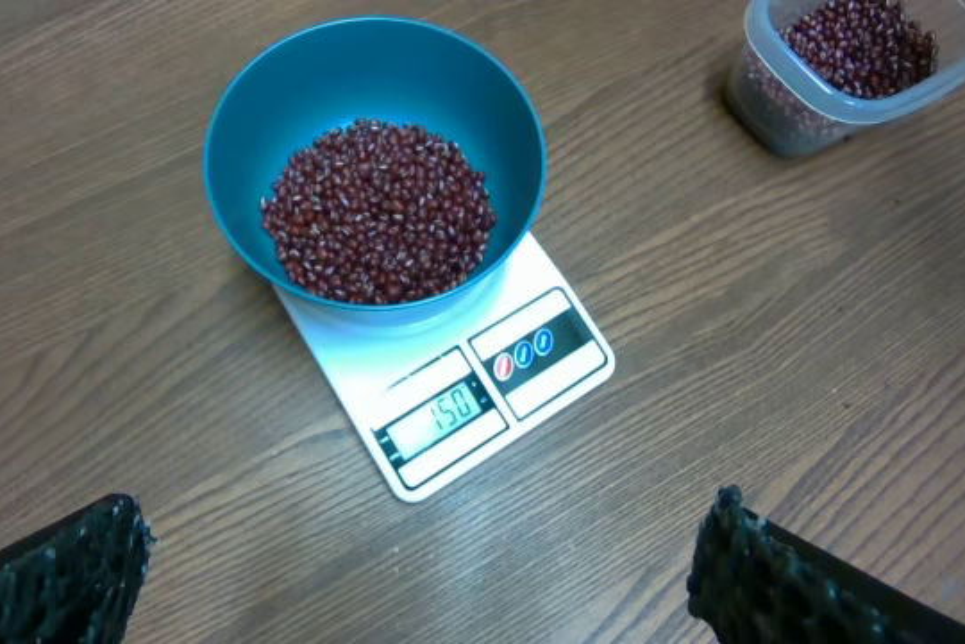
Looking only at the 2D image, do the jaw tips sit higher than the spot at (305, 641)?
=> Yes.
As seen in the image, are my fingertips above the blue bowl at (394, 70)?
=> No.
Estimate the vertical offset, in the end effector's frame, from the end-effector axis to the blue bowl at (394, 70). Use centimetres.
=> The up/down offset of the blue bowl at (394, 70) from the tool axis, in the gripper frame, is 5.6 cm up.
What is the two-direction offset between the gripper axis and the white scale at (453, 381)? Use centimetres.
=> The gripper should go 1.3 cm to the right and 10.4 cm down.
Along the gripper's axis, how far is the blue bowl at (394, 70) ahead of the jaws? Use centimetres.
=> About 29.4 cm, forward only.
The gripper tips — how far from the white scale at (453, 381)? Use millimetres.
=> I estimate 238 mm.
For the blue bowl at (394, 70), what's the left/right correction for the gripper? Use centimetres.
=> Estimate: 2.1 cm to the left.
